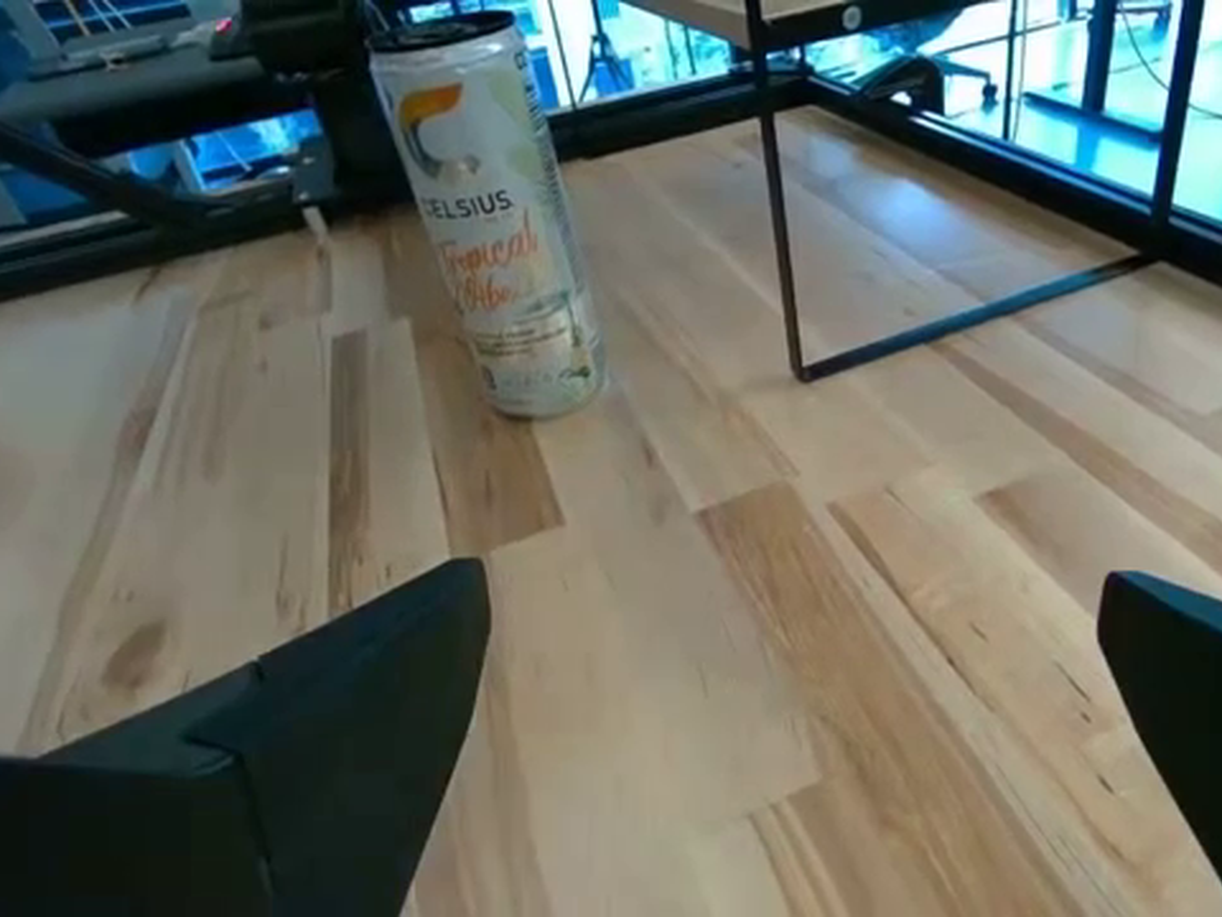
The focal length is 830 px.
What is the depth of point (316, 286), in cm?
53.7
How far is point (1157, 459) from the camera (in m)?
0.30
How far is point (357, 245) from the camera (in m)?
0.58
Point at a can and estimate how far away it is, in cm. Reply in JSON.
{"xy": [451, 75], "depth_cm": 28.2}
